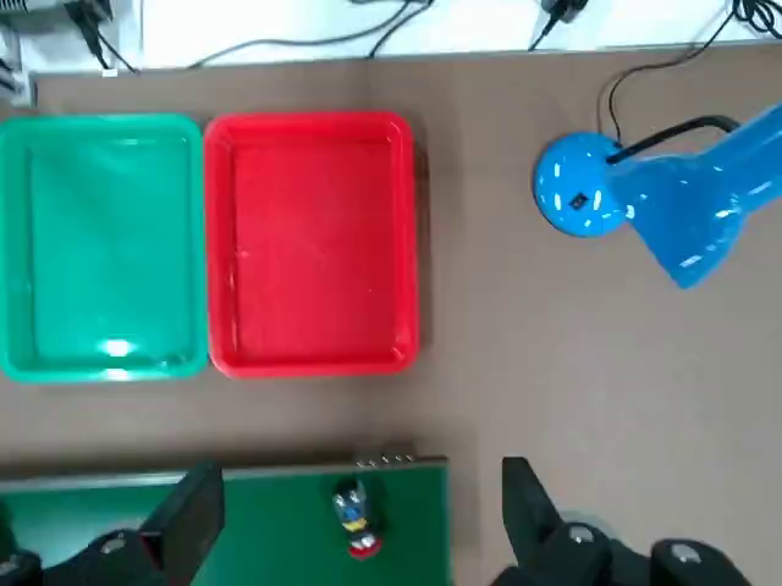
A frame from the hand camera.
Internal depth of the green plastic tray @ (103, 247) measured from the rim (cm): 3 centimetres
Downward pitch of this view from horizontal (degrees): 88°
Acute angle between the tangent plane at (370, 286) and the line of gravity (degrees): 89°
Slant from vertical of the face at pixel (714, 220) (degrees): 77°
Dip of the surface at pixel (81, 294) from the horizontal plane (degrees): 0°
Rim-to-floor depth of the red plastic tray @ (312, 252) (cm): 3 centimetres
